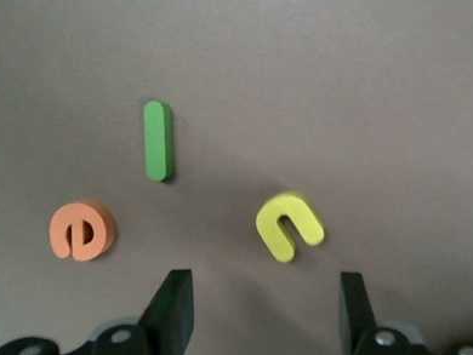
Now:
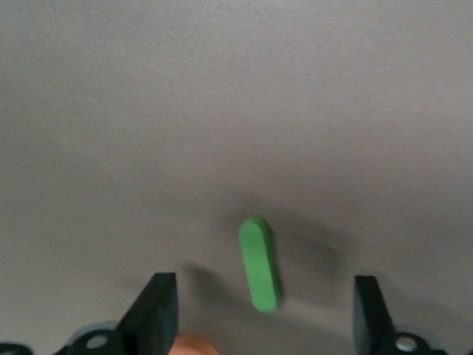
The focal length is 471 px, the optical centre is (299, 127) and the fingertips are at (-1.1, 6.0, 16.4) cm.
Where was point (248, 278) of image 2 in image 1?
[145, 149]
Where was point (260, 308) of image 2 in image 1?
[151, 177]
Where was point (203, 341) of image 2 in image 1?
[102, 205]
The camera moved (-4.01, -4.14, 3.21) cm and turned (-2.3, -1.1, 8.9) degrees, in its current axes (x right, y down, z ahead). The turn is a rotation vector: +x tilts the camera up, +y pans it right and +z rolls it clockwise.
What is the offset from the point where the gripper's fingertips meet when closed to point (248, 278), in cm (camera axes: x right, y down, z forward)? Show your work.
Same point in image 1: (145, 149)
Lens distortion: small
Corrected for the turn = (145, 149) rotated by (2.3, 1.1, -8.9) degrees = (159, 153)
Parallax in y = 153 - 278 = -125 px
Pixels from centre = 153 - 127 = 26 px
Depth = (focal length * move down - pixels from centre * move ahead) / parallax = (471 * (-4.14) - 26 * 3.21) / (-125) = (-1949.94 - 83.46) / (-125) = -2033.4 / (-125) = 16.3 cm
Right of the camera = (x - centre x) * depth / focal length = (248 - 299) * 16.3 / 471 = -1.8 cm
Down from the camera = (y - centre y) * depth / focal length = (278 - 127) * 16.3 / 471 = 5.2 cm
Offset = (right, down, depth) - fingertips = (-1.8, 5.2, 16.3) - (-1.1, 6.0, 16.4) = (-0.7, -0.8, -0.1) cm
Between the fingers? yes
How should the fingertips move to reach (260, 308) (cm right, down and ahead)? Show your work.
Same point in image 1: (151, 177)
Lens distortion: small
Corrected for the turn = (151, 177) rotated by (2.3, 1.1, -8.9) degrees = (169, 179)
Parallax in y = 179 - 308 = -129 px
Pixels from centre = 179 - 127 = 52 px
Depth = (focal length * move down - pixels from centre * move ahead) / parallax = (471 * (-4.14) - 52 * 3.21) / (-129) = (-1949.94 - 166.92) / (-129) = -2116.86 / (-129) = 16.4 cm
Right of the camera = (x - centre x) * depth / focal length = (260 - 299) * 16.4 / 471 = -1.4 cm
Down from the camera = (y - centre y) * depth / focal length = (308 - 127) * 16.4 / 471 = 6.3 cm
Offset = (right, down, depth) - fingertips = (-1.4, 6.3, 16.4) - (-1.1, 6.0, 16.4) = (-0.3, 0.3, 0.0) cm
Between the fingers? yes
